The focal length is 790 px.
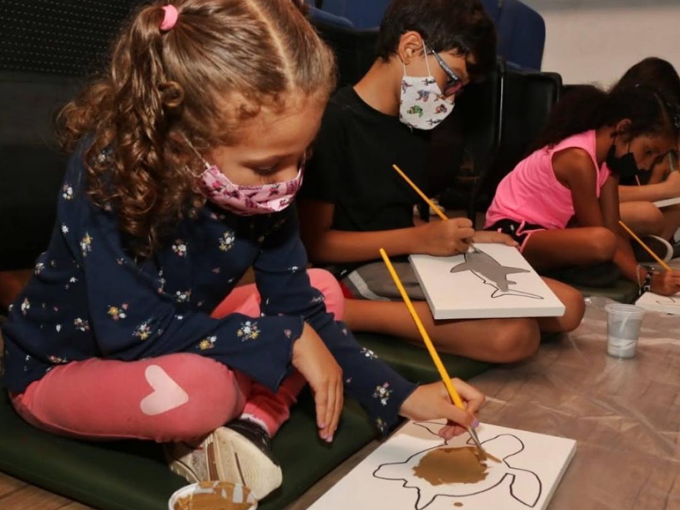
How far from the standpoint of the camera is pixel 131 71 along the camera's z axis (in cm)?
86

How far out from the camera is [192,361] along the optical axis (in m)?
0.89

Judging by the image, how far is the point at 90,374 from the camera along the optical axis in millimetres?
956

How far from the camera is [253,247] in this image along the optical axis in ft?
3.40

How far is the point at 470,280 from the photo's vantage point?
147 centimetres

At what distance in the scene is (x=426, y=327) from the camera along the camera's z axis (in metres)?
1.46

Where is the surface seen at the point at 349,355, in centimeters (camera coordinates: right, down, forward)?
(1, 13, 104)

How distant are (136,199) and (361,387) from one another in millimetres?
384

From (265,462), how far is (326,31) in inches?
44.4

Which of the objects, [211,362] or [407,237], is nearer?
[211,362]

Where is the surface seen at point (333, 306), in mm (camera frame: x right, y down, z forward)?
(-10, 85, 1287)

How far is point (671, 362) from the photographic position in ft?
4.93

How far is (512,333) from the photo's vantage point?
1.40m

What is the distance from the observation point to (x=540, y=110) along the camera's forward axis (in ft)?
9.54

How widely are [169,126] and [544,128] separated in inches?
64.4

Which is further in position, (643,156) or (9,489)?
(643,156)

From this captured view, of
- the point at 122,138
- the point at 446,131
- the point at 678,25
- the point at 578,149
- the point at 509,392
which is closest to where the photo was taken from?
the point at 122,138

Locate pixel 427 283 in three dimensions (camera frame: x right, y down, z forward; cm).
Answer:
(16, 5, 141)

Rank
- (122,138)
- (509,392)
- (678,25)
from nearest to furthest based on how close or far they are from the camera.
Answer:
1. (122,138)
2. (509,392)
3. (678,25)

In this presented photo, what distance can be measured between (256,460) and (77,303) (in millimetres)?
310

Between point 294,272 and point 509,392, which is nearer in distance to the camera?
point 294,272

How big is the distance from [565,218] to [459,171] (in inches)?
22.7

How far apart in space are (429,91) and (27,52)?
75cm
